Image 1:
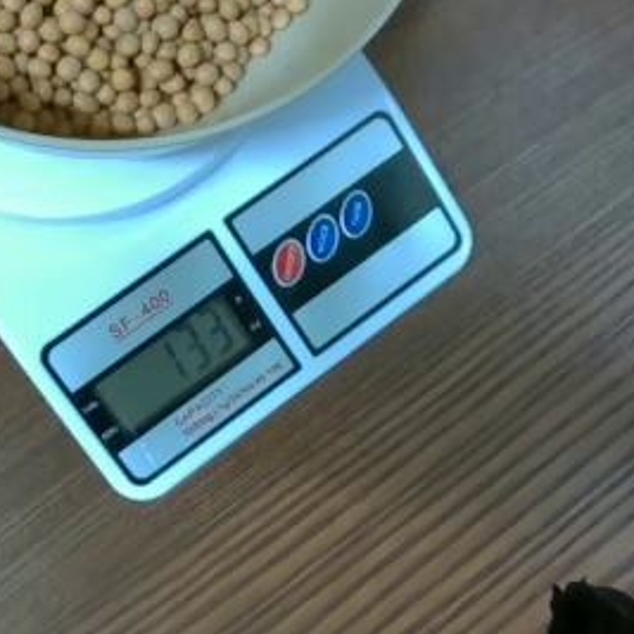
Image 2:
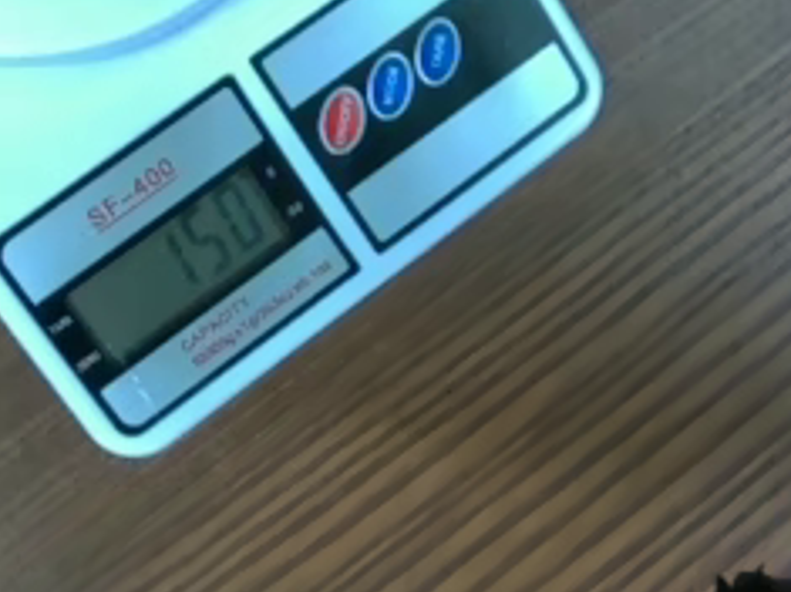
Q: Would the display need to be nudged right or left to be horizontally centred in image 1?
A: right
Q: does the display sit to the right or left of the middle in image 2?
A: left
